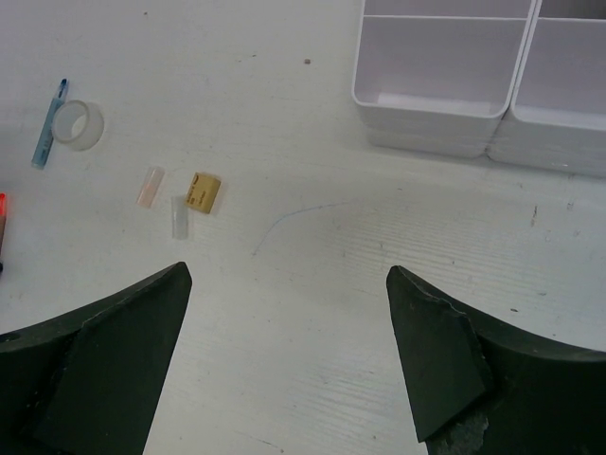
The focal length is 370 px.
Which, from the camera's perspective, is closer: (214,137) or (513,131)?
(513,131)

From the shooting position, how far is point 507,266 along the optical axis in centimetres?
26.4

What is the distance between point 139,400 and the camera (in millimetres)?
107

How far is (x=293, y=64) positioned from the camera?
342mm

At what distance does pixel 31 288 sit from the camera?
0.383 m

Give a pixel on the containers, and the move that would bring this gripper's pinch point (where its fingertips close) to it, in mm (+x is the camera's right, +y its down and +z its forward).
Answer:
(431, 100), offset (109, -123, 147)

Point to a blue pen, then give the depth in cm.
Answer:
(47, 133), 40.5 cm

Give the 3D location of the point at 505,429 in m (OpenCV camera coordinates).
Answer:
(0.037, 0.036, 0.068)

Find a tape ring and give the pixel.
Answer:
(79, 126)

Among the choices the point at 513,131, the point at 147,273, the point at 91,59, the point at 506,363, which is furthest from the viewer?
the point at 91,59

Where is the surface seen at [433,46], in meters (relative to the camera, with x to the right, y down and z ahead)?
(0.084, -0.120, 0.238)

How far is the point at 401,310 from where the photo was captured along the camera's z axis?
0.434ft

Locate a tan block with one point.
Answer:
(204,192)

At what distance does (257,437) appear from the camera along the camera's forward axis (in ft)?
0.960

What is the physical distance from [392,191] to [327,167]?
59mm

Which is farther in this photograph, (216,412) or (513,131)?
(216,412)

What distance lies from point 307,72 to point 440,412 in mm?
311

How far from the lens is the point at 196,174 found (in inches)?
13.24

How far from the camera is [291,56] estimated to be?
34.4 cm

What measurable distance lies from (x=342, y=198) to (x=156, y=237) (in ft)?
0.590

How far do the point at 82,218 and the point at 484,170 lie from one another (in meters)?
0.381
